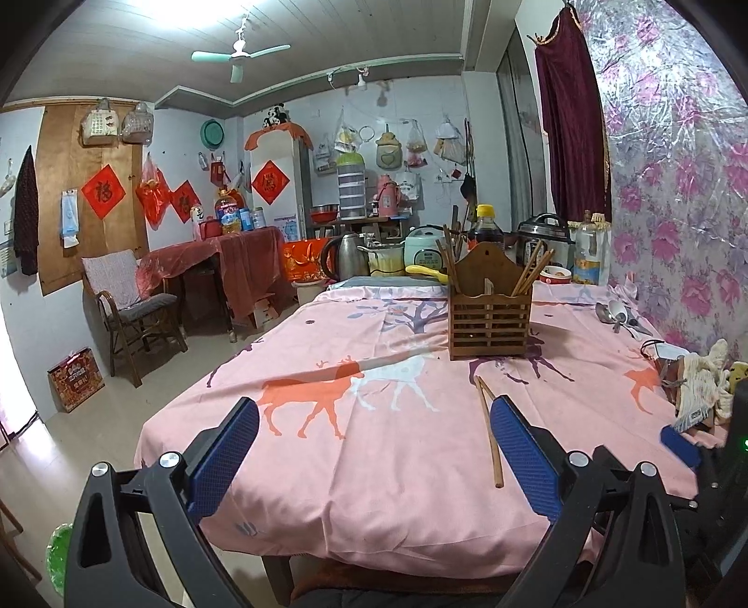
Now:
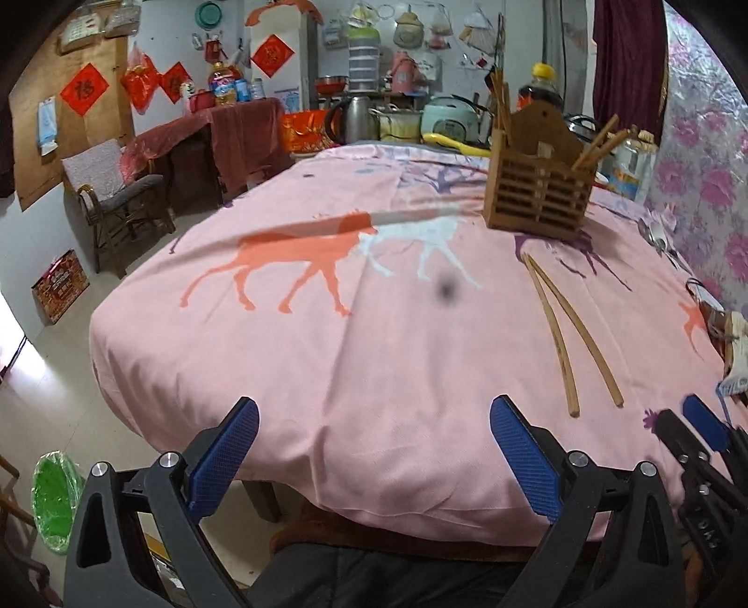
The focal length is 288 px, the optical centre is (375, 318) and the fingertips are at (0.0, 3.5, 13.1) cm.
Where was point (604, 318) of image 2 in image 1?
[539, 414]
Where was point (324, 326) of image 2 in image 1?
[328, 446]
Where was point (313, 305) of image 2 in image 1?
[321, 432]
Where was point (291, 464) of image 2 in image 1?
[310, 523]
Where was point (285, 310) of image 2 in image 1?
[302, 436]
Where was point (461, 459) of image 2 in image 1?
[411, 515]
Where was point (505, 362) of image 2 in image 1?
[447, 458]
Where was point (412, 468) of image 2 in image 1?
[382, 522]
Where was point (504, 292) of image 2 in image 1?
[454, 411]
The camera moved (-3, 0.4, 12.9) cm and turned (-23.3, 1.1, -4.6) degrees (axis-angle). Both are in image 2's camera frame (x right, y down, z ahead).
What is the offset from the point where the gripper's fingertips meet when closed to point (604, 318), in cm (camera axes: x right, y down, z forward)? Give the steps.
In image 1: (539, 414)
Lens distortion: too large to triangulate
Depth by eye ≈ 22.8 cm
Right of the camera ≈ 23.6 cm
Down from the camera ≈ 0.0 cm
Offset = (right, down, depth) - fingertips = (23.6, 0.0, 22.8) - (0.0, 3.5, 13.1) = (23.6, -3.5, 9.7) cm
Between the fingers? no
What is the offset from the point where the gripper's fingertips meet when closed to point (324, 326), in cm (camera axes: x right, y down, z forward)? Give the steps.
In image 1: (328, 446)
Lens distortion: small
Corrected for the turn = (328, 446) rotated by (23.3, -1.1, 4.6) degrees = (322, 318)
Disparity in y = 318 - 326 = -8 px, too small to triangulate
Depth by eye ≈ 21.9 cm
Right of the camera = (x - centre x) * depth / focal length = (324 - 375) * 21.9 / 288 = -3.9 cm
Down from the camera = (y - centre y) * depth / focal length = (326 - 318) * 21.9 / 288 = 0.6 cm
Offset = (right, down, depth) - fingertips = (-3.9, 0.6, 21.9) - (0.0, 3.5, 13.1) = (-3.9, -2.9, 8.8) cm
Between the fingers? no
